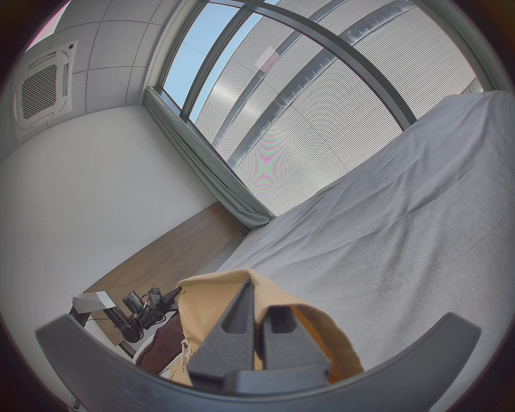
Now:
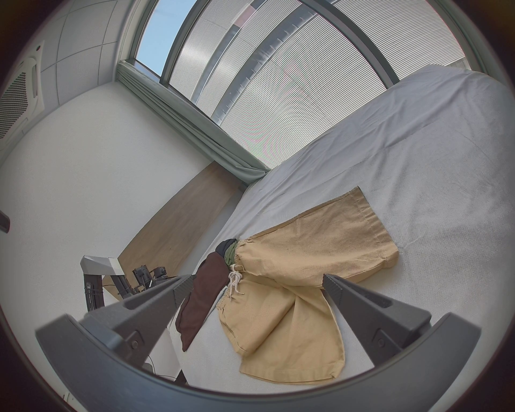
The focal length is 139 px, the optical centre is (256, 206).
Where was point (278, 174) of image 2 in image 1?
[279, 226]
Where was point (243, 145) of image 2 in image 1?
[250, 188]
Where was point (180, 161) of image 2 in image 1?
[185, 196]
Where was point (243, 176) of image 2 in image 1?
[245, 220]
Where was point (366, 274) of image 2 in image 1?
out of view
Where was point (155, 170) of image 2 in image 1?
[158, 201]
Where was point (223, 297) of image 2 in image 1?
[176, 362]
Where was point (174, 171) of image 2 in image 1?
[177, 205]
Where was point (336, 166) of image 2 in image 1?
[340, 231]
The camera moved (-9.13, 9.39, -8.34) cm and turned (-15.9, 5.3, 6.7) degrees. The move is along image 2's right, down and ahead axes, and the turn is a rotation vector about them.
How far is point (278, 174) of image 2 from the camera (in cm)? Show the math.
In image 1: (279, 226)
Lens distortion: small
Corrected for the turn = (279, 226) rotated by (15.9, -5.3, -6.7) degrees = (266, 185)
Parallax in x = 266 − 278 = -12 px
Pixels from centre = 266 − 256 = 10 px
Depth = (focal length × move right − pixels from centre × move ahead) ÷ parallax = (139 × (-9.13) − 10 × (-8.34)) ÷ (-12) = (-1269.07 − (-83.4)) ÷ (-12) = -1185.67 ÷ (-12) = 98.8 cm
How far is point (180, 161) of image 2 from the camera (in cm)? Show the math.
In image 1: (185, 196)
Lens distortion: too large to triangulate
Depth by eye ≈ 119.1 cm
